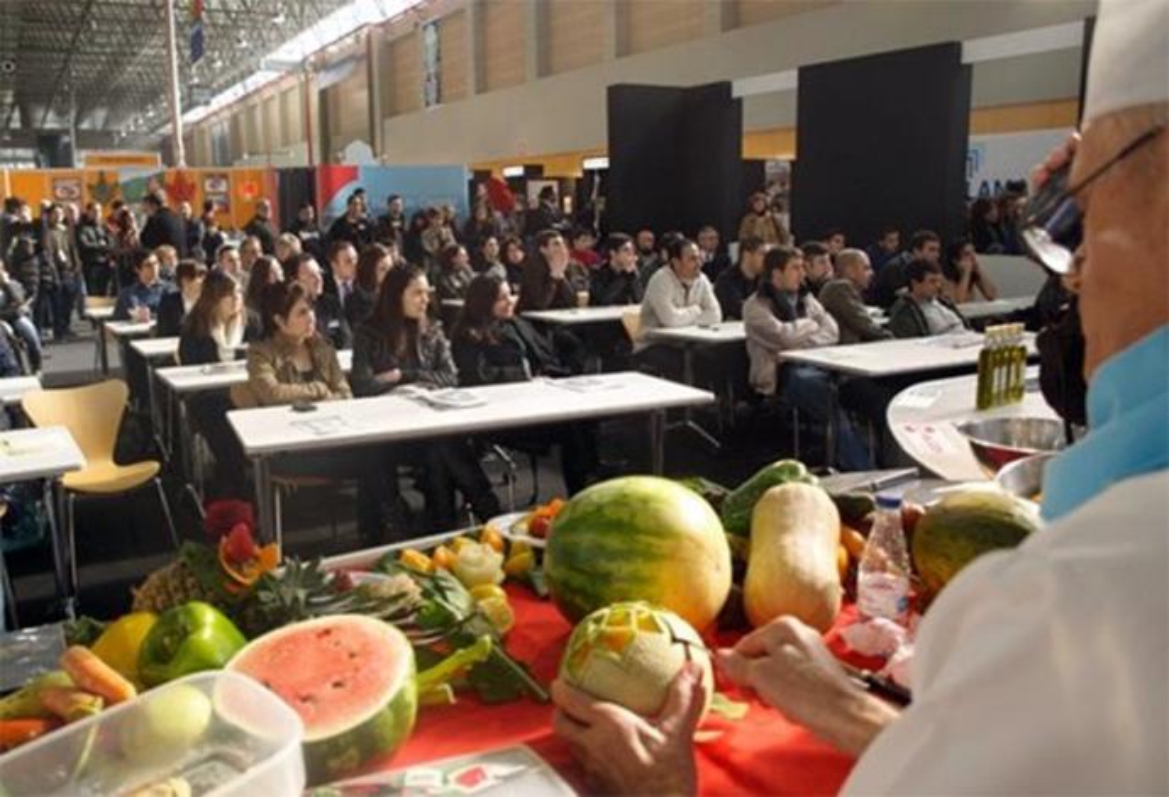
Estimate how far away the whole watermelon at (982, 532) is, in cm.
147.7
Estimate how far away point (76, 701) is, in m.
1.123
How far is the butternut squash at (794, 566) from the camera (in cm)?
144.6
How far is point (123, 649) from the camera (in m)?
1.272
